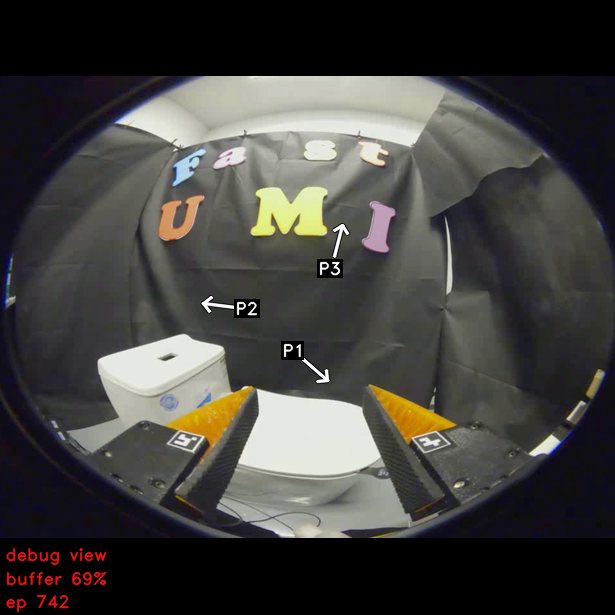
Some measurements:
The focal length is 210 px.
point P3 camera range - 952 mm
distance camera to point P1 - 1132 mm
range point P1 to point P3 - 976 mm
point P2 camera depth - 1062 mm
